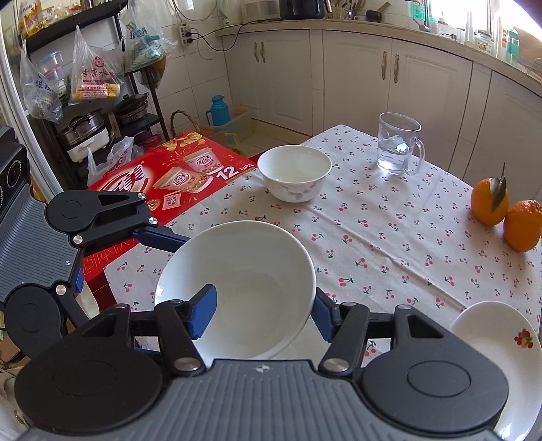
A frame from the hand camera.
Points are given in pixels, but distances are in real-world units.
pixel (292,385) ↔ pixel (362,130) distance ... 136.0 centimetres
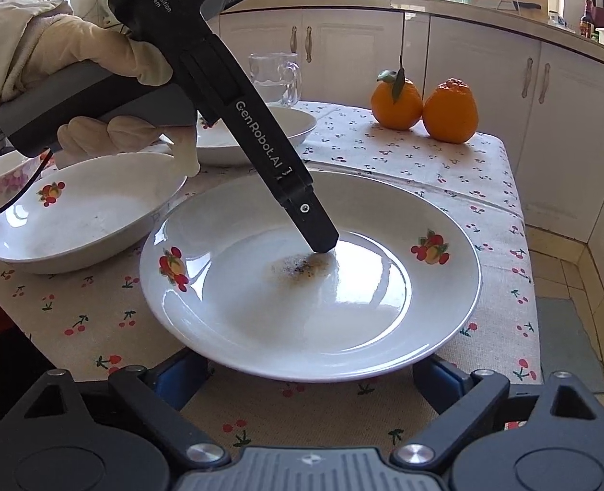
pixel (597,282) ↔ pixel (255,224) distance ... 123.4 centimetres
